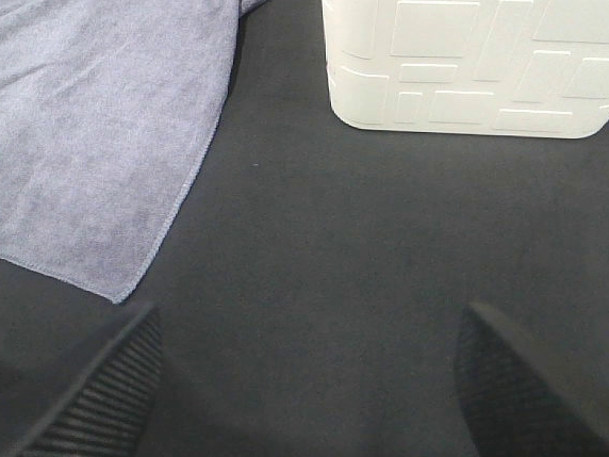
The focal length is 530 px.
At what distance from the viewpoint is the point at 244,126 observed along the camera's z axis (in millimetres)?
424

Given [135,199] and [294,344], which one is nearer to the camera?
[294,344]

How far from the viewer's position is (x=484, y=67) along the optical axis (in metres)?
0.346

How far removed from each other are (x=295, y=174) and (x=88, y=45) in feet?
0.784

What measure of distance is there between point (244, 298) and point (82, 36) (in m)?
0.306

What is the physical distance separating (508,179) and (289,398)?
220 mm

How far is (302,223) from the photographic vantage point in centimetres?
37.7

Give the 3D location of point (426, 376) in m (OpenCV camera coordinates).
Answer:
(0.072, 0.087, 0.321)

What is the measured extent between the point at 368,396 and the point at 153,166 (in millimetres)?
229

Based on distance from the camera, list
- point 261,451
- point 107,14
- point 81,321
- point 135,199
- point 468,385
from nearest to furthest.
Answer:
point 468,385
point 261,451
point 81,321
point 135,199
point 107,14

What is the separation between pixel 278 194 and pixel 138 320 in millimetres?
285

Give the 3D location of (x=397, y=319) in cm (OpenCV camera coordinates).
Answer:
(5.9, 5.7, 33.9)

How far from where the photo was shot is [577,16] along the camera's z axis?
0.995 ft

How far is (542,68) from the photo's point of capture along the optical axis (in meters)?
0.343

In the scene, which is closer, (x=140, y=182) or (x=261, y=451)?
(x=261, y=451)

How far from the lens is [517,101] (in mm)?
373

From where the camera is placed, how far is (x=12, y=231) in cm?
38.1

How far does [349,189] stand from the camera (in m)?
0.390

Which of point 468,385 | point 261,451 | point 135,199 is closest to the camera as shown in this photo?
point 468,385

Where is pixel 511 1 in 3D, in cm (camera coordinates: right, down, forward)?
(11.8, -12.9, 29.8)

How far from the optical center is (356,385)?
12.60 inches

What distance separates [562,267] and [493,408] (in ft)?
0.926

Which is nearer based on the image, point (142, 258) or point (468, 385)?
point (468, 385)
